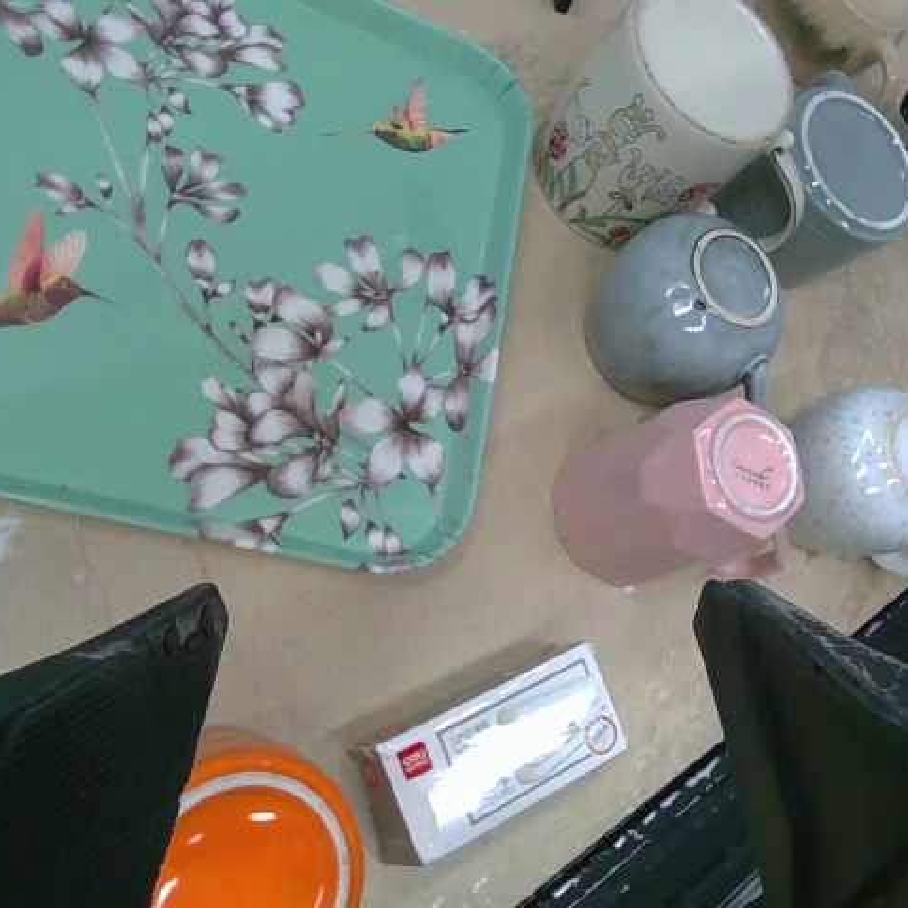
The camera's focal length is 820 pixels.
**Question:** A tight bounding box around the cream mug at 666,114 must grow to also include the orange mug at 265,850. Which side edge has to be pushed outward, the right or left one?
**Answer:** left

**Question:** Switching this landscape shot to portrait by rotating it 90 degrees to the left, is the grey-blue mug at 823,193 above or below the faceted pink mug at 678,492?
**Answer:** above

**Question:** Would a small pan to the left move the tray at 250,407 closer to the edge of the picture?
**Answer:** no

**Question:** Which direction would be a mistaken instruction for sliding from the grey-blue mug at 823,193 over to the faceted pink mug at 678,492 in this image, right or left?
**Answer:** right

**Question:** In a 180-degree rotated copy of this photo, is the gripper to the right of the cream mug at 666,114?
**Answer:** yes

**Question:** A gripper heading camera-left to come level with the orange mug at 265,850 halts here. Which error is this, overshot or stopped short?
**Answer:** stopped short

